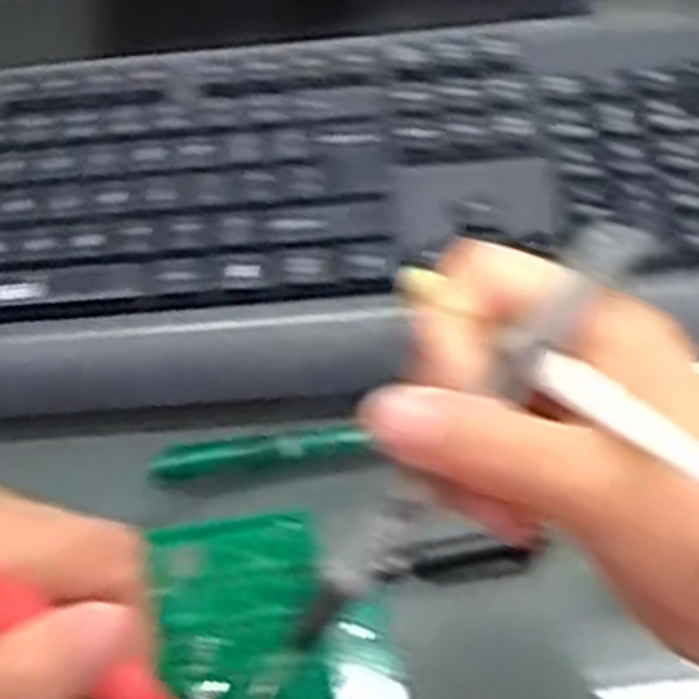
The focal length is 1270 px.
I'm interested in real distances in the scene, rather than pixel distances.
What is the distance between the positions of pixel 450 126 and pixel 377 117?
30 mm

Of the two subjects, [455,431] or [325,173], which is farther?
[325,173]

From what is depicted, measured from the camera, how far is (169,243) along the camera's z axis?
0.483m

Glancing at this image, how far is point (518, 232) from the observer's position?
49.9cm

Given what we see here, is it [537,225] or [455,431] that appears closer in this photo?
[455,431]

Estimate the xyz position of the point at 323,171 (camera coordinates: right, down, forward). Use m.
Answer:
(-0.010, -0.070, 0.496)

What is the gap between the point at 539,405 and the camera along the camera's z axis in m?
0.312

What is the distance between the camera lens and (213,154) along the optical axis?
0.497m

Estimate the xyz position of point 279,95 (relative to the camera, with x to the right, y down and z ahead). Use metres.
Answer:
(-0.029, -0.105, 0.514)

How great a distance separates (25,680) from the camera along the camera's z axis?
0.949 feet

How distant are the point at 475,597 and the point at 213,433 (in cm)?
10.8

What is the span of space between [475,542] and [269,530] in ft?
0.308

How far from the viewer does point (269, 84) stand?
0.520 m

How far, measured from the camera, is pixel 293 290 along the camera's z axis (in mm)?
477

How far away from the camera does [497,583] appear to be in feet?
1.451

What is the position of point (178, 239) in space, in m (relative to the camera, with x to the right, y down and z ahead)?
(-0.066, -0.042, 0.483)

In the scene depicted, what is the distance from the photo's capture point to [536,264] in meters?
0.326

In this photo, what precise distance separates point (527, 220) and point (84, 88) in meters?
0.191

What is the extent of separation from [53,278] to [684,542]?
0.267m

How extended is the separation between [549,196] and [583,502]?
0.218 meters
